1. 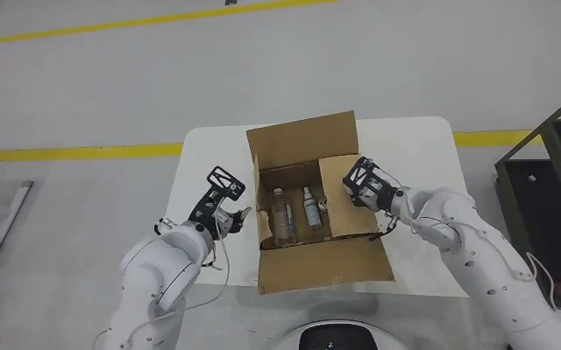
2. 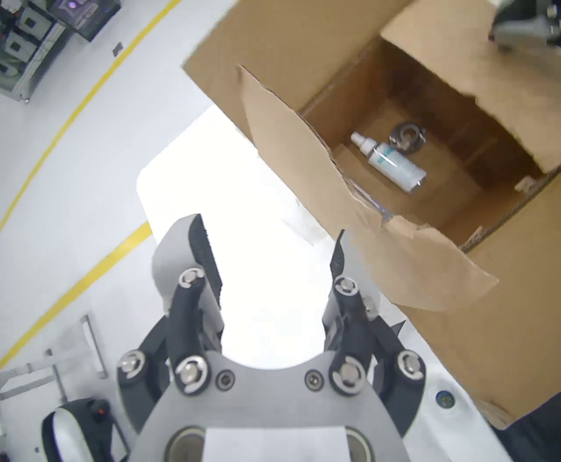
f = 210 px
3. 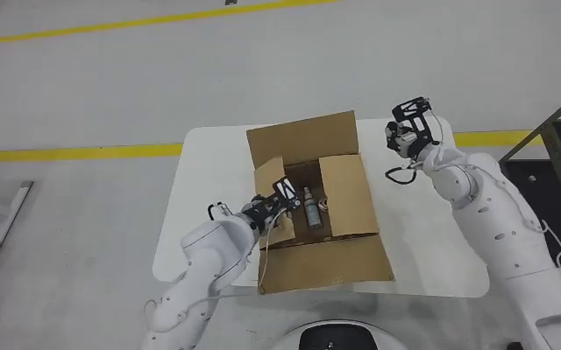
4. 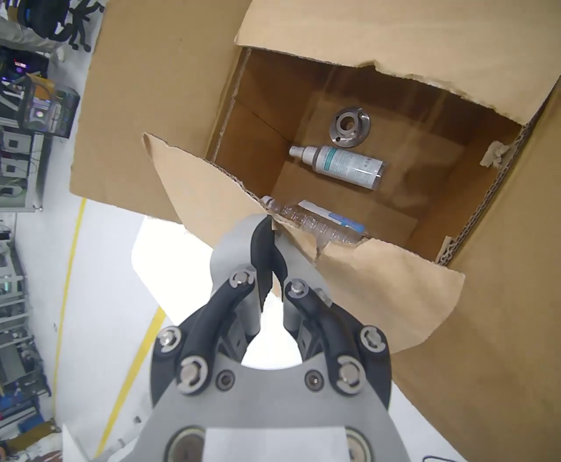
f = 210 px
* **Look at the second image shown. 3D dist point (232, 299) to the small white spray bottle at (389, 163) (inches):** 15.3
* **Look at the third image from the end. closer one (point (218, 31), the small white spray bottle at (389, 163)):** point (218, 31)
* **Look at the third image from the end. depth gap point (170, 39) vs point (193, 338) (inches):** 52.1
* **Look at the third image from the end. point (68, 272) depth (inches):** 62.4
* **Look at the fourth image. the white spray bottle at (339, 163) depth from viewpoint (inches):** 11.0
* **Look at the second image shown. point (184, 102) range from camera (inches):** 51.1
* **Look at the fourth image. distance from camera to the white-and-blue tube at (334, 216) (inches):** 10.9
